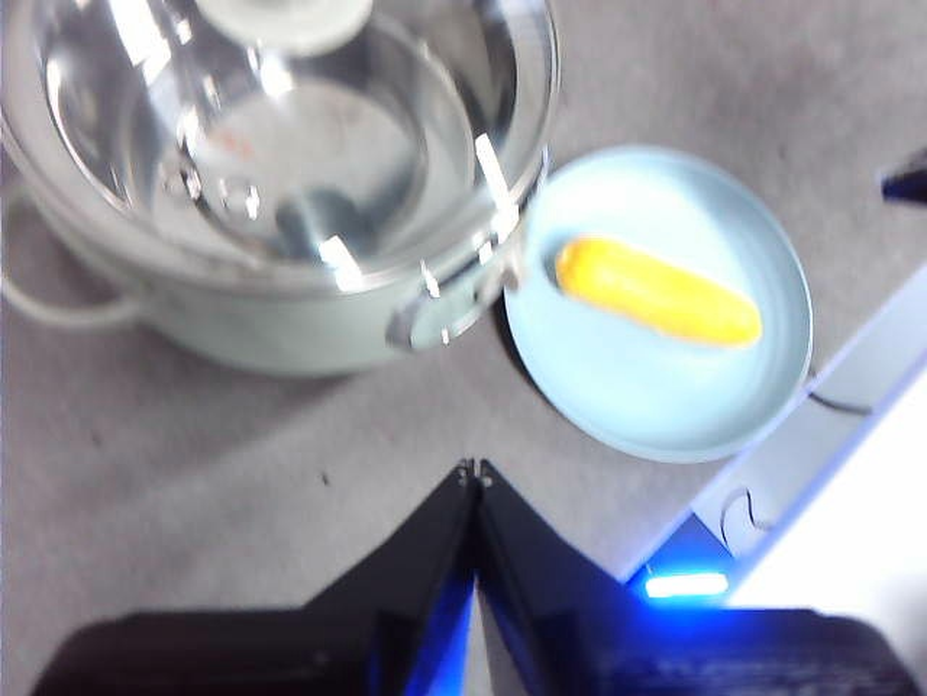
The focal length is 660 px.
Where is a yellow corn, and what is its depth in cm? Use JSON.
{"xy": [606, 274], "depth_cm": 40.1}
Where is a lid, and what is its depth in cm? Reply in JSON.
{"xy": [271, 145], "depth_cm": 39.1}
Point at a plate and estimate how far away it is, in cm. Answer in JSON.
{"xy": [661, 398], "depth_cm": 41.1}
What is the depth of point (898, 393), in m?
0.445
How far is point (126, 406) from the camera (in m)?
0.369
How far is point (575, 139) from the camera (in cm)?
45.9
